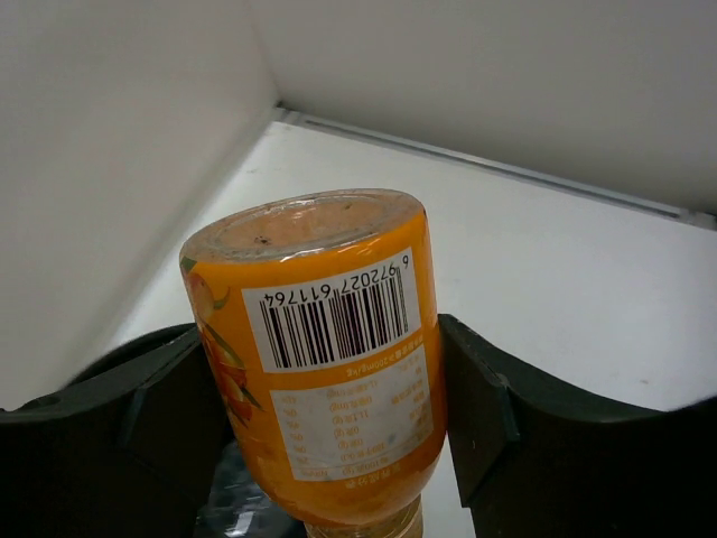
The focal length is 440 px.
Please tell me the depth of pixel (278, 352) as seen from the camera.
89 mm.
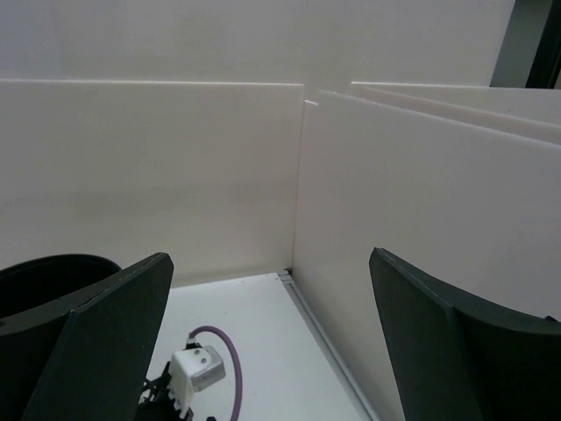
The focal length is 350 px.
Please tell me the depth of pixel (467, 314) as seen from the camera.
76 mm.
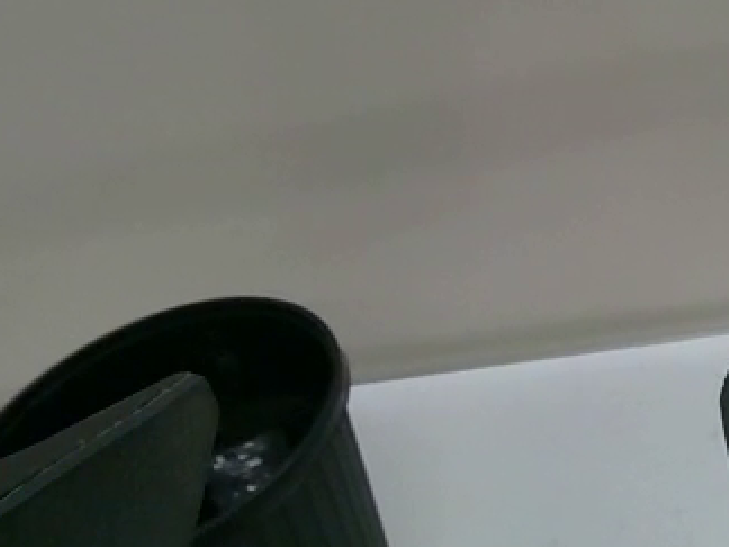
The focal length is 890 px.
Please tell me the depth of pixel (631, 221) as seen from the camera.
835 mm.
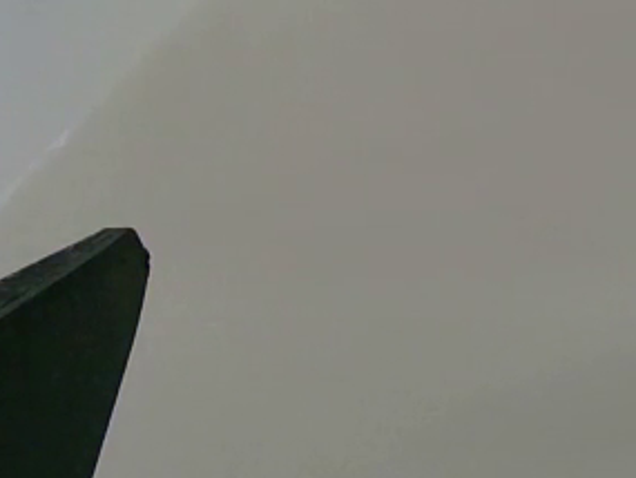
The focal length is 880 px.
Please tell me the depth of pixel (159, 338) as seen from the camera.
351 mm.
